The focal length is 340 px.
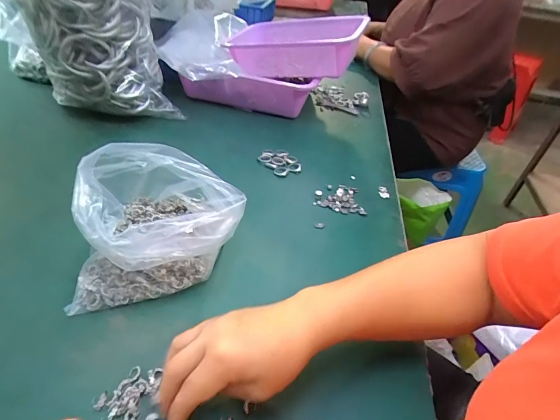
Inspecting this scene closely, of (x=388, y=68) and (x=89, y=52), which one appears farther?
(x=388, y=68)

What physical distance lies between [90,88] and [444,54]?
0.662m

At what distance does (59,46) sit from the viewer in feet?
1.712

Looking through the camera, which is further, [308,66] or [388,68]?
[388,68]

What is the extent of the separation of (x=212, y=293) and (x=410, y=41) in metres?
0.651

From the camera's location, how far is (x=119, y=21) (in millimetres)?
543

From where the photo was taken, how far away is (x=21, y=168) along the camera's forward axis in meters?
0.543

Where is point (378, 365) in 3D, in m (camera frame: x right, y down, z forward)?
(0.096, 0.151, 0.333)

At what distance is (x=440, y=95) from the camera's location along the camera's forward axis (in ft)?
2.570

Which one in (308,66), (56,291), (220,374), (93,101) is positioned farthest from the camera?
(308,66)

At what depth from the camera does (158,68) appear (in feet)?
2.154

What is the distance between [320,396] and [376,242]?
219mm

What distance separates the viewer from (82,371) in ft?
0.994

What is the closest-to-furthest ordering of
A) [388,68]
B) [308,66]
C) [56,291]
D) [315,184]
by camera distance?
1. [56,291]
2. [315,184]
3. [308,66]
4. [388,68]

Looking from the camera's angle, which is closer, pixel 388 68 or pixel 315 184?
pixel 315 184

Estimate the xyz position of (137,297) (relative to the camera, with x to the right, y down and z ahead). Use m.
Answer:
(-0.148, 0.090, 0.356)

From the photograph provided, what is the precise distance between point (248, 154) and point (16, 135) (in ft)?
1.325

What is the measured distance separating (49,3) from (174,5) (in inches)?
23.16

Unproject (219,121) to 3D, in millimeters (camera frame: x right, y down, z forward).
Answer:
(-119, -173, 676)

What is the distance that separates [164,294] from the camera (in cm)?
36.0

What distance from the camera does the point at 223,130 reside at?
2.144 feet

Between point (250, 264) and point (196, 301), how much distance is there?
81mm

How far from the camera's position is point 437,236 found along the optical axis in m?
1.201
